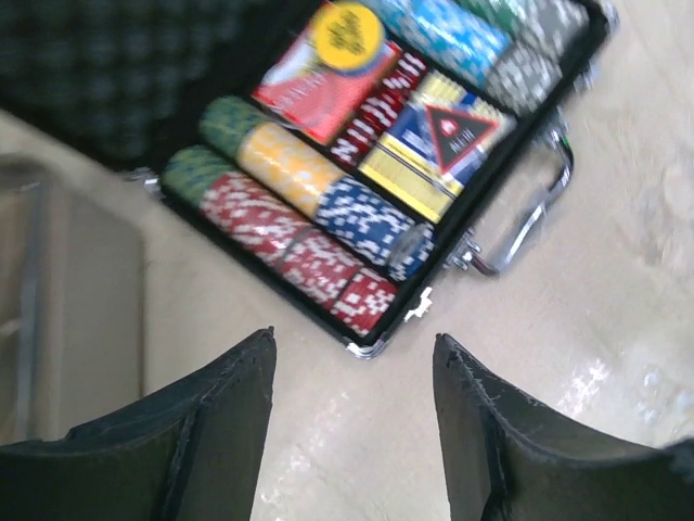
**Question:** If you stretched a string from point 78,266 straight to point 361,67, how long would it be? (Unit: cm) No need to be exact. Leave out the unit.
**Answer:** 22

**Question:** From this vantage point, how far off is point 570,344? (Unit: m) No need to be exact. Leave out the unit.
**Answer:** 0.32

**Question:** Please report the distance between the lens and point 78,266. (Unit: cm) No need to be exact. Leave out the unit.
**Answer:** 28

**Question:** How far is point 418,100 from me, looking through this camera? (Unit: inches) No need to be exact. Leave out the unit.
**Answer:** 13

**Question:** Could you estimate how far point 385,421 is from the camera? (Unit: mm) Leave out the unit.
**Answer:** 328

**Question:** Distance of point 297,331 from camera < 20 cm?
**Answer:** no

